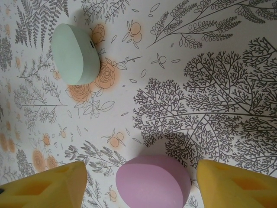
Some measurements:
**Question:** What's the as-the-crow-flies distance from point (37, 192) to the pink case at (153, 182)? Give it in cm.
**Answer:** 7.3 centimeters or so.

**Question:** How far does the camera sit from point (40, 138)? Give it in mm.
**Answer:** The camera is 258 millimeters from point (40, 138).

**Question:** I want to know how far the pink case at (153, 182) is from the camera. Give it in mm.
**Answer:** 117 millimeters, roughly.

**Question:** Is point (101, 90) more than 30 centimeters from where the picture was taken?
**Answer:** nope

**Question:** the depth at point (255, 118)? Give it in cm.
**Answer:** Estimated at 10.2 centimeters.

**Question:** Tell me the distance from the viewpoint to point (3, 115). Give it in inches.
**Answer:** Estimated at 13.0 inches.

